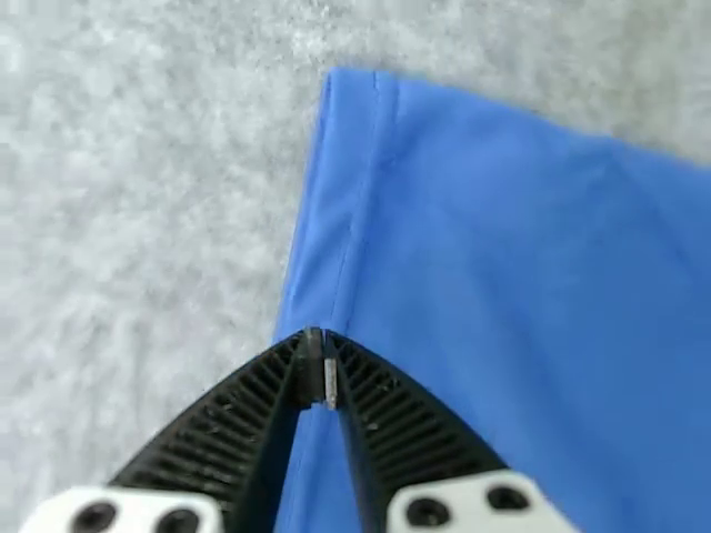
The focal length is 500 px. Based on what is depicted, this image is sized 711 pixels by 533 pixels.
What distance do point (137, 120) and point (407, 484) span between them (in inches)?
4.52

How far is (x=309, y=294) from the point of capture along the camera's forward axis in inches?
5.37

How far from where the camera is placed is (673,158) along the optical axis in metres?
0.138

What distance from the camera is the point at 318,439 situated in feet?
0.440

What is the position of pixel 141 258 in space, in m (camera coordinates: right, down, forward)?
(-0.057, -0.001, 0.144)

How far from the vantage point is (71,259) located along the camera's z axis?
144 mm

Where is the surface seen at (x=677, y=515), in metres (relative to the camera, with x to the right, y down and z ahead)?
(0.098, 0.074, 0.146)

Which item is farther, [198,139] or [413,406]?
[198,139]

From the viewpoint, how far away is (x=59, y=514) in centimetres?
7.0

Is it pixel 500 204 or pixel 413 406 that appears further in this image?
pixel 500 204

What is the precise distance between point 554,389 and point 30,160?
0.520ft

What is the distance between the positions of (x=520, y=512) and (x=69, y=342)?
0.425 feet

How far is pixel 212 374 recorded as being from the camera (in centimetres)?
14.9

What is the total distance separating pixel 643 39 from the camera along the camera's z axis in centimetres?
13.9

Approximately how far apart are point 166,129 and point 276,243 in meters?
0.043

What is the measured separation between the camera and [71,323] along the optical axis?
0.482 ft

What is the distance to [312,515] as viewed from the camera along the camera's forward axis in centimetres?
13.6

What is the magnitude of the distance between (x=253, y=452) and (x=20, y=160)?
109mm

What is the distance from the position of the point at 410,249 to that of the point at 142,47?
90mm

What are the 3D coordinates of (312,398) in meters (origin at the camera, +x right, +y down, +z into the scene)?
(-0.007, 0.032, 0.117)
